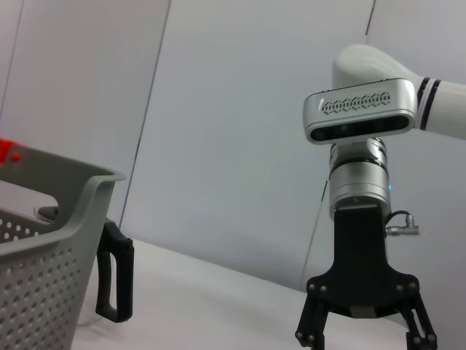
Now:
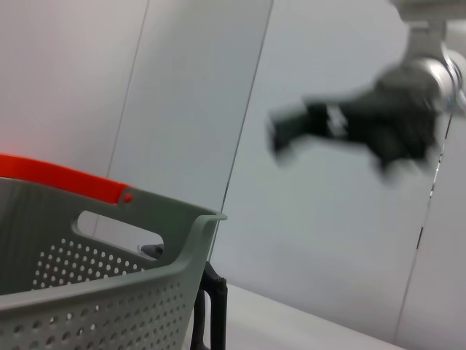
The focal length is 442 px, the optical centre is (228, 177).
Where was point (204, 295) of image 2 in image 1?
[109, 257]
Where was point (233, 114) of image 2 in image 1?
[142, 66]
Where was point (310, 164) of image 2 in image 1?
[223, 120]
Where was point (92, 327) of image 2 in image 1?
out of view
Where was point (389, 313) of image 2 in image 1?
[295, 261]
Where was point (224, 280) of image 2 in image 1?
[130, 240]
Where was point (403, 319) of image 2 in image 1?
[307, 267]
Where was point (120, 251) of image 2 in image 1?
[10, 215]
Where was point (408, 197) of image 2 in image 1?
[314, 152]
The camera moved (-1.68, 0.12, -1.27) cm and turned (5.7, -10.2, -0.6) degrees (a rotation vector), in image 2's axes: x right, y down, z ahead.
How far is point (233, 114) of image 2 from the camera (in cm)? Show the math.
Same point in image 1: (142, 66)
Lens distortion: small
Without the rotation = (142, 66) rotated by (-5.7, 10.2, 0.6) degrees = (224, 113)
Parallax in x = 224 - 233 = -9 px, too small to triangulate
Depth by eye ≈ 91.0 cm
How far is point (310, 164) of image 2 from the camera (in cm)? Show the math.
Same point in image 1: (223, 120)
Lens distortion: small
Without the rotation = (223, 120) rotated by (-5.7, 10.2, 0.6) degrees = (303, 164)
Parallax in x = 303 - 310 = -7 px, too small to triangulate
Depth by eye ≈ 89.6 cm
